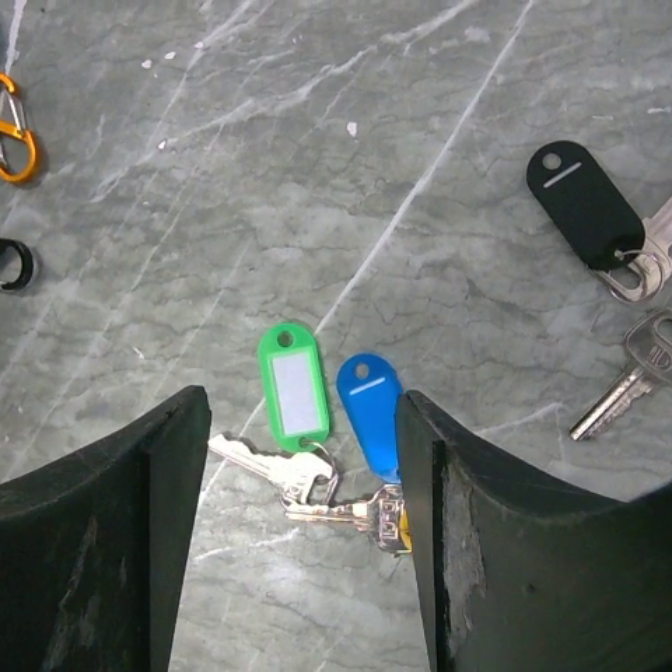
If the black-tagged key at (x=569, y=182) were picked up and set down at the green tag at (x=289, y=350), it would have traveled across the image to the left.
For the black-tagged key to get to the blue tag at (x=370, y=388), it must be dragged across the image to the left.
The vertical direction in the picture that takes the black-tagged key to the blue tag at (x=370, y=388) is down.
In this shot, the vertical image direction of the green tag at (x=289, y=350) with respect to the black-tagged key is down.
